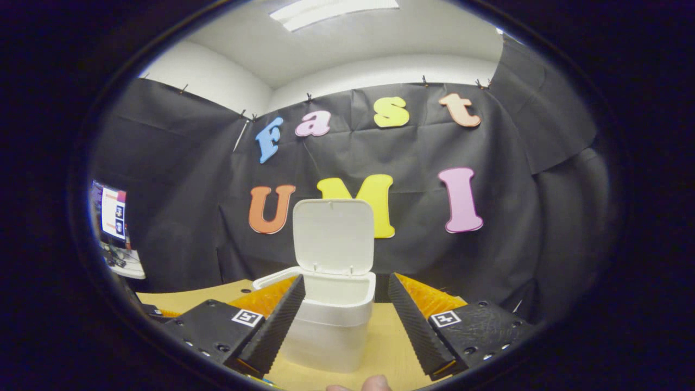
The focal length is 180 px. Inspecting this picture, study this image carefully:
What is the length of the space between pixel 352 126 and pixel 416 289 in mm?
944

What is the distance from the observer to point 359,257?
368 mm

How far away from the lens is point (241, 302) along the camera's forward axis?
0.258 feet

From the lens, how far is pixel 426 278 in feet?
1.97

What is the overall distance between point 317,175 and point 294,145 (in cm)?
31.2

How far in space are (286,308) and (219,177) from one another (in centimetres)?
130.3

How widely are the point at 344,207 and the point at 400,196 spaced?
1.283ft

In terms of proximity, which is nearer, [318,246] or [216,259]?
[318,246]

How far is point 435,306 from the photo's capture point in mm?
82

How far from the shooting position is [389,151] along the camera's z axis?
777mm

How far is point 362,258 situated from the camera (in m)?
0.37

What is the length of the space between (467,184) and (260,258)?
1.10 meters

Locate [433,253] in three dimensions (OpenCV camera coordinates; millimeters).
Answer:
(331, 234, 606)

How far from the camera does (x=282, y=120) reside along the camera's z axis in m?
1.06

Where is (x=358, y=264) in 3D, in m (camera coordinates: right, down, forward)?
(0.019, 0.158, 0.368)

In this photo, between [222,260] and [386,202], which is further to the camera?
[222,260]

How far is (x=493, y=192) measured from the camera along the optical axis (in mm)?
542

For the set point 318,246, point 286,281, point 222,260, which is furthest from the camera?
point 222,260

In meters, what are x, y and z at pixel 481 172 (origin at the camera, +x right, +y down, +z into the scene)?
(0.562, -0.141, 0.574)

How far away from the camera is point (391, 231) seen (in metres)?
0.69

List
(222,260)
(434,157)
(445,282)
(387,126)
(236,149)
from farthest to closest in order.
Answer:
(236,149), (222,260), (387,126), (434,157), (445,282)

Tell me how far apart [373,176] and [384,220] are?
0.747 ft
